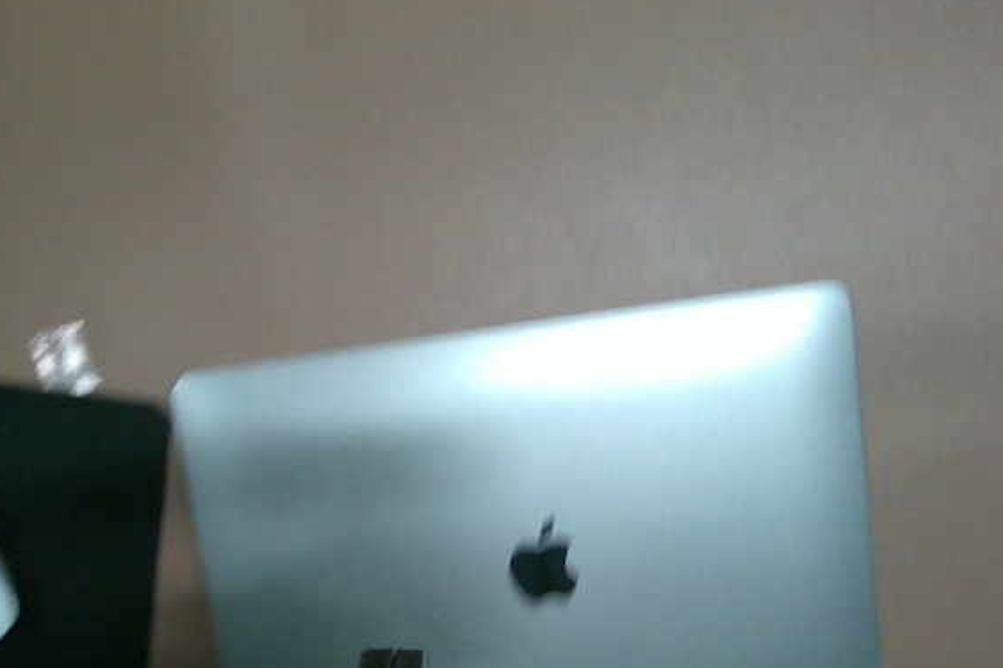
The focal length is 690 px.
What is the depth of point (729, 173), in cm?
30.6
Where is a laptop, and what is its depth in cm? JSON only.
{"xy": [601, 510], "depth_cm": 31.5}
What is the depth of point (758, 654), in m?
0.32
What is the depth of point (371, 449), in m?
0.31
